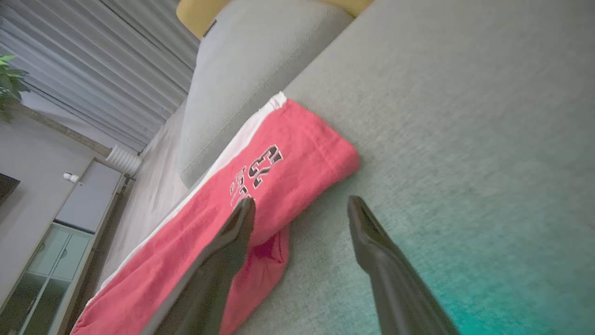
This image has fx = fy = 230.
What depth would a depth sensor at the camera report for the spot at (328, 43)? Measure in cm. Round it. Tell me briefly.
The depth of the spot at (328, 43) is 46 centimeters.
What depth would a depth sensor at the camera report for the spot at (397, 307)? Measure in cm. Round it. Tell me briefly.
The depth of the spot at (397, 307) is 6 centimeters.
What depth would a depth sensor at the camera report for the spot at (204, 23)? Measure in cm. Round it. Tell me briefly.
The depth of the spot at (204, 23) is 224 centimeters.
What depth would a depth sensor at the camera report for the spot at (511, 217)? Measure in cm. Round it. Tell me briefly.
The depth of the spot at (511, 217) is 9 centimeters.
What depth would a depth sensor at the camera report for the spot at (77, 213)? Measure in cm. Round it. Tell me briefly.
The depth of the spot at (77, 213) is 201 centimeters.
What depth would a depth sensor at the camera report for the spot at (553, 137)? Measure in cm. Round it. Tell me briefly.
The depth of the spot at (553, 137) is 9 centimeters.
